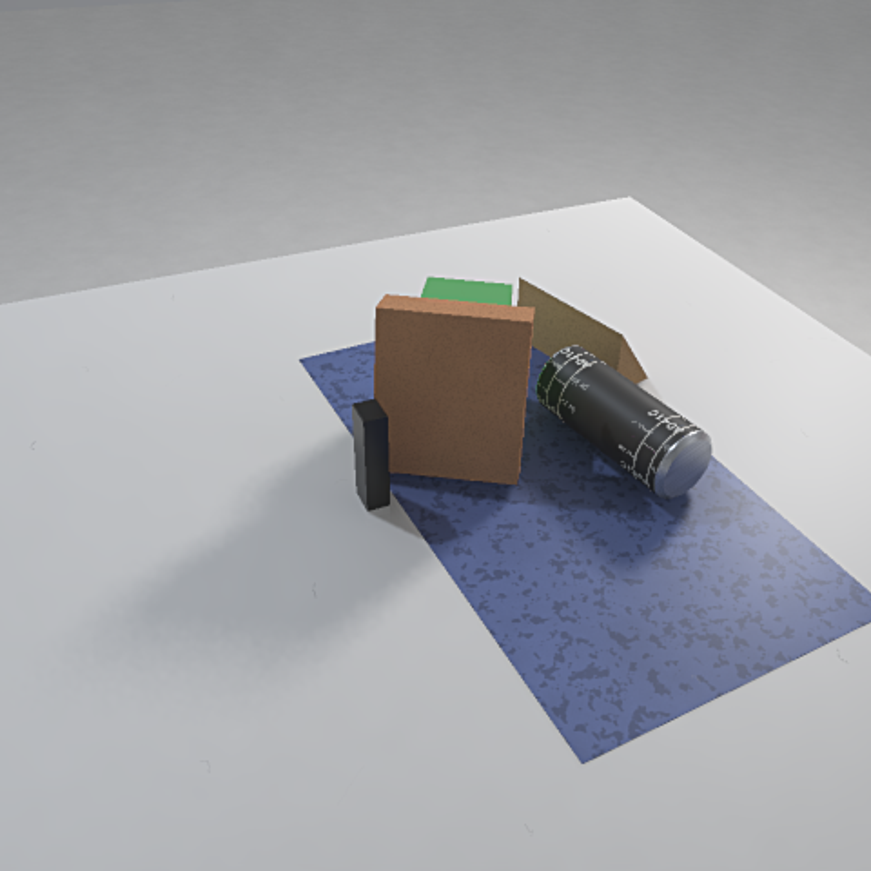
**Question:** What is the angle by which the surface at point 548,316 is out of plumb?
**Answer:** About 0 deg

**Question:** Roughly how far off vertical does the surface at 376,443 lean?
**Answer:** About 0 deg

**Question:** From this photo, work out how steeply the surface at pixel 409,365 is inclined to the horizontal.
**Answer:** About 76 deg

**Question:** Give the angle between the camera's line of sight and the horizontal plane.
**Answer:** About 37 deg

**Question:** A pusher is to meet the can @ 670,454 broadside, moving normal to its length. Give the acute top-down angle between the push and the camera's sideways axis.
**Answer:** About 34 deg

